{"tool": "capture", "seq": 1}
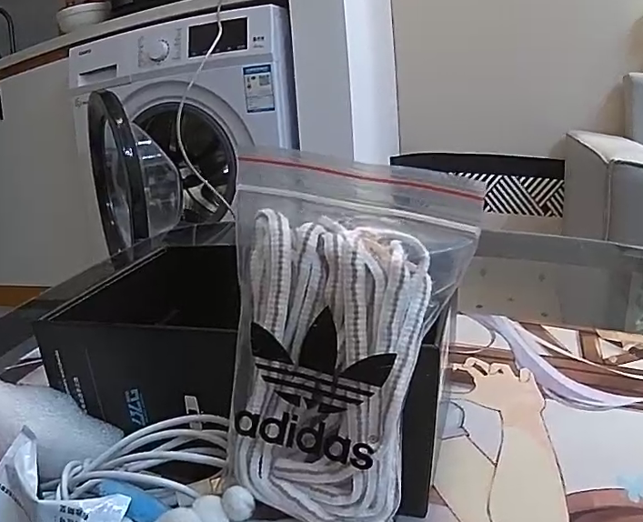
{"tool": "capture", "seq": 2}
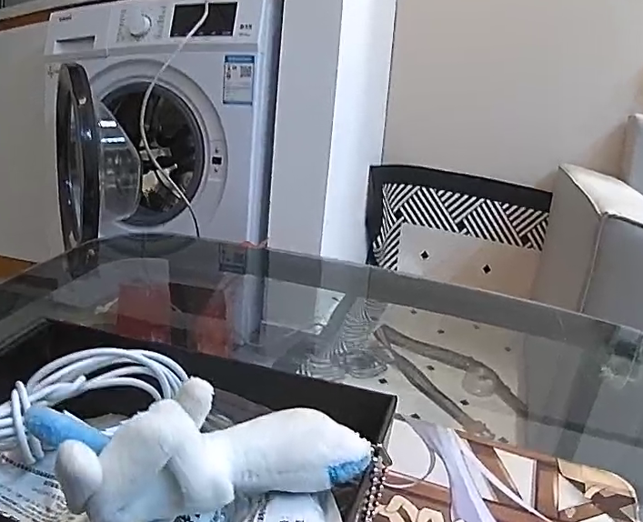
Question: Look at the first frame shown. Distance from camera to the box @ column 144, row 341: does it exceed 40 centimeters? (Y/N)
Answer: N

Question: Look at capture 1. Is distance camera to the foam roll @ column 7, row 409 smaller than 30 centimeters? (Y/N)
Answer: Y

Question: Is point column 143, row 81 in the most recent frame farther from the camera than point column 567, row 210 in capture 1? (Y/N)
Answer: N

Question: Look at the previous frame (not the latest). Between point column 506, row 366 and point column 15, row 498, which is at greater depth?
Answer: point column 506, row 366

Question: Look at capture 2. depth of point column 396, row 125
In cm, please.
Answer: 163.6

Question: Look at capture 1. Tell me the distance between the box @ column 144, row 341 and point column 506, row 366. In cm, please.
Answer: 21.2

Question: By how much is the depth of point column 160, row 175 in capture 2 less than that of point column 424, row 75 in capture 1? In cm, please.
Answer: 41.0

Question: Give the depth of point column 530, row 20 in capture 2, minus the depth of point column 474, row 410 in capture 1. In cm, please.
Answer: 114.6

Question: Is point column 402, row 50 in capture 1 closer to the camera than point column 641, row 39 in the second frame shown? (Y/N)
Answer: N

